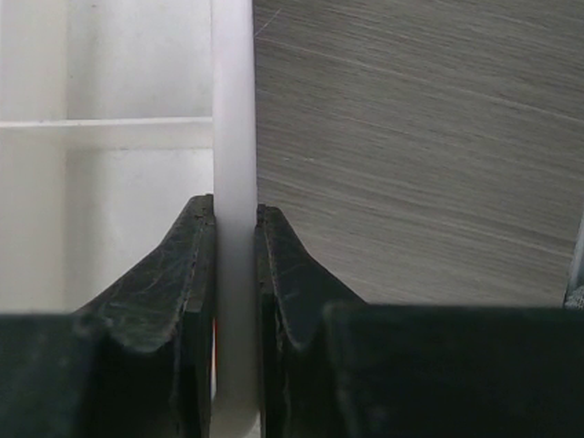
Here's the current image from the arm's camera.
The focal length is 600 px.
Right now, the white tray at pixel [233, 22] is 4.8 cm from the gripper tips.
